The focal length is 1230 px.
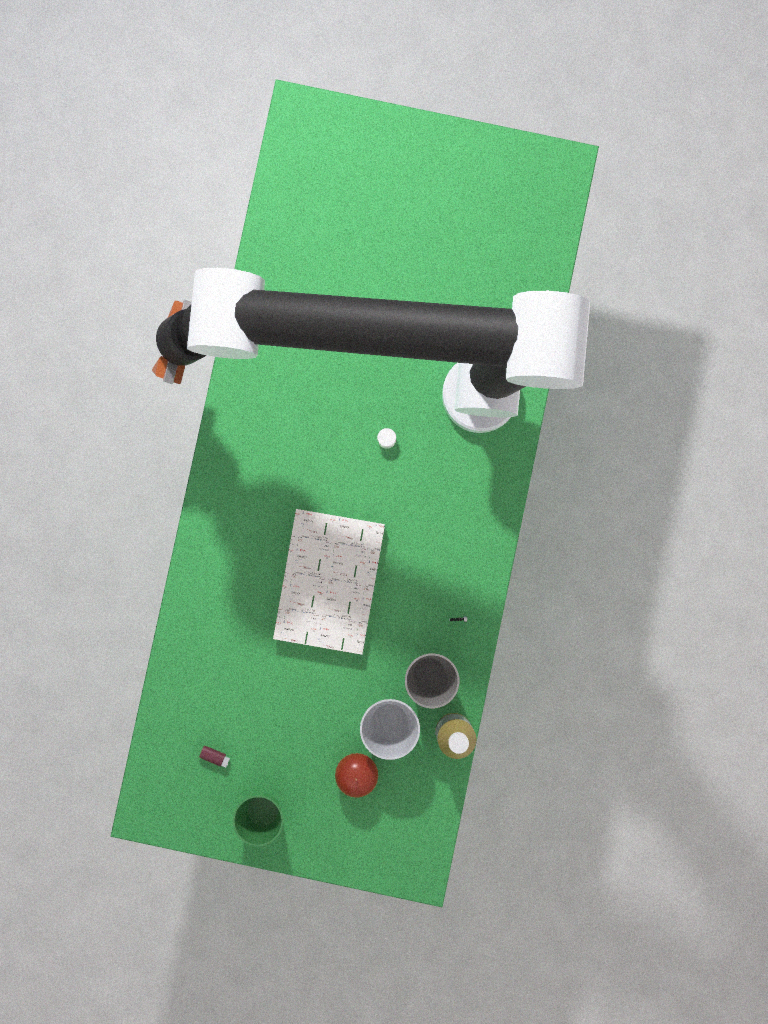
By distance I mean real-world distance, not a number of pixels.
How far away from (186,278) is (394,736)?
1196 mm

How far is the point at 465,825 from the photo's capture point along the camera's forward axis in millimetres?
2607

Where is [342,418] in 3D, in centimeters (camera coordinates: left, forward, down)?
(6.7, 198.8, -15.1)

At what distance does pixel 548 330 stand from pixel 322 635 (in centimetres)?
70.8

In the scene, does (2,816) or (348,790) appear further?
(2,816)

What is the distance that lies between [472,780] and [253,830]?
0.793 m

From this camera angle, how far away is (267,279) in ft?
6.555

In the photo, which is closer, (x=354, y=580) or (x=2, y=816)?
(x=354, y=580)

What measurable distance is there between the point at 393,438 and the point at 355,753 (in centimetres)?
50.1

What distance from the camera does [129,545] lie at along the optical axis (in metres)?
2.634

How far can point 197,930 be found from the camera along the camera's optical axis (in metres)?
2.598

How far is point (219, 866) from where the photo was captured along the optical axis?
2604 mm

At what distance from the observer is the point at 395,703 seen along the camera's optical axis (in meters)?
1.924

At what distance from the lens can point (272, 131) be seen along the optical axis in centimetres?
200.9

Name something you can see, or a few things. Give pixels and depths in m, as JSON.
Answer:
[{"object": "plug", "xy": [214, 756], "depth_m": 1.946}, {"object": "cylinder", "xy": [386, 438], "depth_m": 1.957}]

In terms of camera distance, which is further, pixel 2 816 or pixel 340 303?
pixel 2 816

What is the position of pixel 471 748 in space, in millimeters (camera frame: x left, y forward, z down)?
(-132, 1861, 358)

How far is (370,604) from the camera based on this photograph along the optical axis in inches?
76.68
